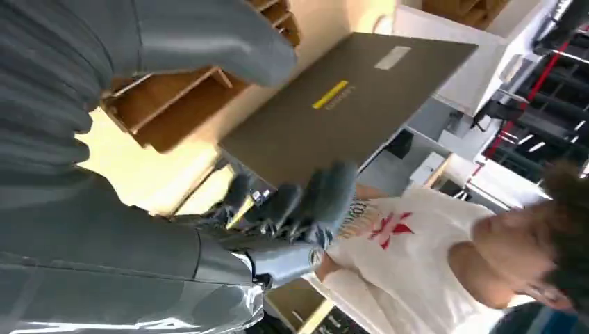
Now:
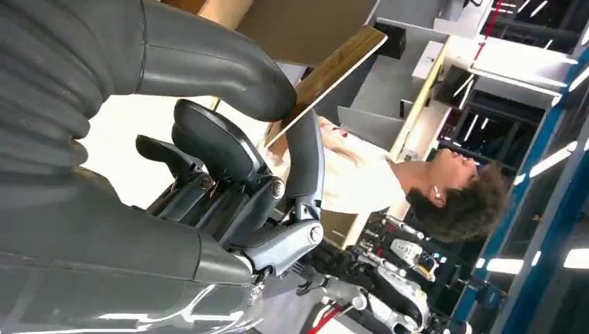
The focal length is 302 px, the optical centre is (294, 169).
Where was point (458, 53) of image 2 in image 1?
[457, 170]
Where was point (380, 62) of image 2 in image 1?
[383, 155]
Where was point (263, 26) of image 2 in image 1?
[262, 134]
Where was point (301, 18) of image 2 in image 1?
[298, 143]
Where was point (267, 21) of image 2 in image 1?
[267, 131]
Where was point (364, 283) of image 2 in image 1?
out of view
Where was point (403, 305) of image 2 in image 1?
out of view
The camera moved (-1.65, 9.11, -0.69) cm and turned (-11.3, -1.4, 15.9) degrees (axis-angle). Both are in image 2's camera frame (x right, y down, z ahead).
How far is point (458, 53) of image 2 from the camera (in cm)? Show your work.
In image 1: (457, 170)
Lens distortion: small
Without the rotation = (457, 170) rotated by (11.3, 1.4, -15.9) degrees = (458, 62)
Parallax in y = 62 − 53 = 9 px, too small to triangulate
Estimated depth ≈ 278.5 cm
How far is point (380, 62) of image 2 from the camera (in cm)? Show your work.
In image 1: (383, 155)
Lens distortion: small
Without the rotation = (383, 155) rotated by (11.3, 1.4, -15.9) degrees = (378, 68)
Parallax in y = 68 − 62 = 6 px, too small to triangulate
Estimated depth ≈ 335.9 cm
